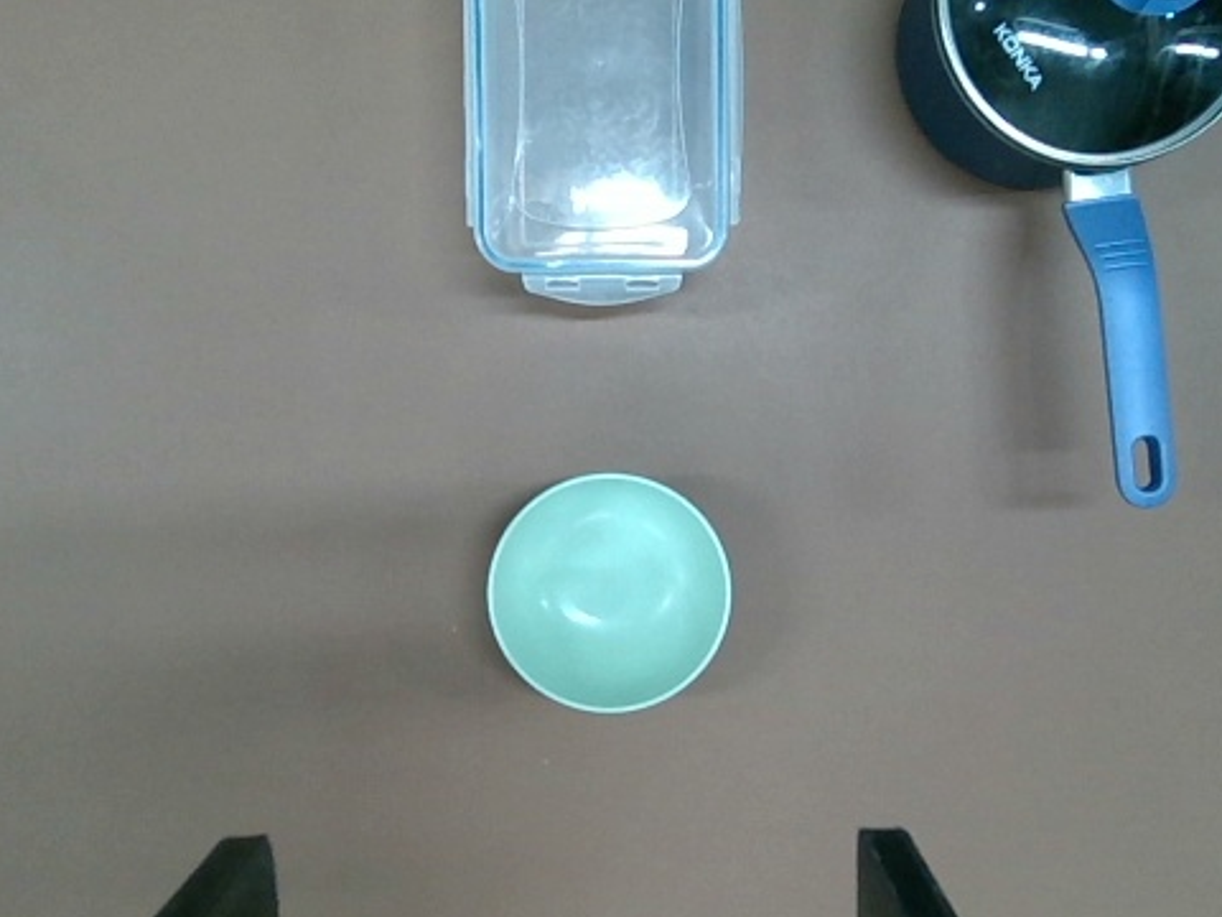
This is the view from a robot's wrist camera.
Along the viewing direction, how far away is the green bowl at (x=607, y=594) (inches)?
23.6
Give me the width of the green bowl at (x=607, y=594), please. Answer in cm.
14.1
